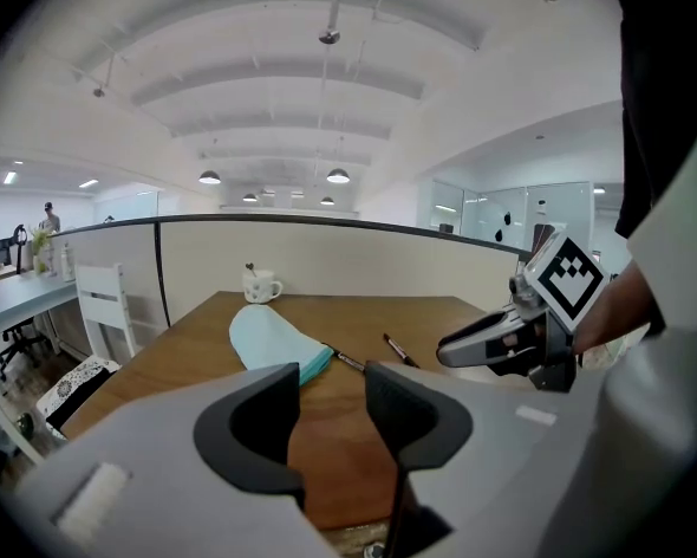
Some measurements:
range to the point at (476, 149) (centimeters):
170
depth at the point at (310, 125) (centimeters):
324
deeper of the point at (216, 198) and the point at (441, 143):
point at (216, 198)
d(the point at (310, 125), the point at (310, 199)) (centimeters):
256
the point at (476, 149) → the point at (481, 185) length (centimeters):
229
